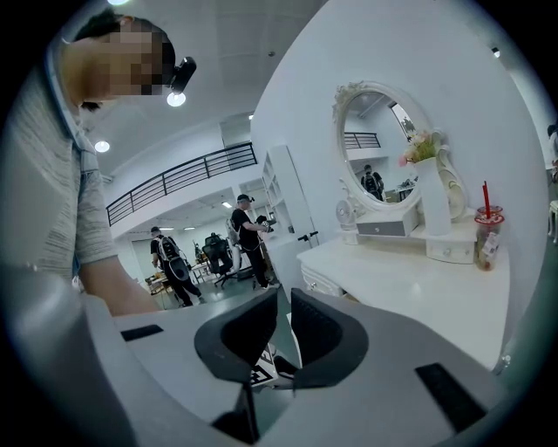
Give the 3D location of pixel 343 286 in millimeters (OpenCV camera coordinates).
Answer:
(228, 231, 435)

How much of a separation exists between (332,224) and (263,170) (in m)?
1.46

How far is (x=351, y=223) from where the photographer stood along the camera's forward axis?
71.9 cm

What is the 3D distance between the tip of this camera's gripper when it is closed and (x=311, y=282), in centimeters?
67.9

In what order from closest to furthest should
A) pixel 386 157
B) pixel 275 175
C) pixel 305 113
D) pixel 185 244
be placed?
pixel 386 157
pixel 305 113
pixel 275 175
pixel 185 244

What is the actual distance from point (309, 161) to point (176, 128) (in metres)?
4.94

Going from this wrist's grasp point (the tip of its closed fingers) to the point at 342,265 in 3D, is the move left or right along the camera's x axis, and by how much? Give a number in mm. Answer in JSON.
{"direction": "right", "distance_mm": 293}

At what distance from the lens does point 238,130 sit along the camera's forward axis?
147.12 inches

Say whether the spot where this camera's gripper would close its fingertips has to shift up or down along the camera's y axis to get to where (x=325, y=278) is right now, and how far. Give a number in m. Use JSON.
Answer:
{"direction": "down", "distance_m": 0.190}

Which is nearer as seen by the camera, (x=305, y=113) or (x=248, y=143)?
(x=305, y=113)

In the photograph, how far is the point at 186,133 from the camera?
3.38 metres

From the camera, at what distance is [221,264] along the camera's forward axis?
2601 mm

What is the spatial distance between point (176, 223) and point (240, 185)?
9.882 feet

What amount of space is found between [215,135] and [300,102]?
3960 mm

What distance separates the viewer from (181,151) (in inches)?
133.83

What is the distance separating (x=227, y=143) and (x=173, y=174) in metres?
1.99

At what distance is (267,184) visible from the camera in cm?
215.0

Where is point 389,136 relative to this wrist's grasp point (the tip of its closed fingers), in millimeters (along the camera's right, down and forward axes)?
(499, -453, 328)

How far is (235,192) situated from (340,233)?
3.41 m

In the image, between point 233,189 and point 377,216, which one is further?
point 233,189

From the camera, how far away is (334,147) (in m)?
0.74

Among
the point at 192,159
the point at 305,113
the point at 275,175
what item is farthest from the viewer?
the point at 192,159

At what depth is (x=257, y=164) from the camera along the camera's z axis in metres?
3.67

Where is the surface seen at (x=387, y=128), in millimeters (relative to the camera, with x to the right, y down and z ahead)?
(481, -433, 422)

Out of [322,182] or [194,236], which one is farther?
[194,236]

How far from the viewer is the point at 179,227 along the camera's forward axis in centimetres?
435.9

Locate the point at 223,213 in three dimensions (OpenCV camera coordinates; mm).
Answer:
(-2089, -393, 4557)
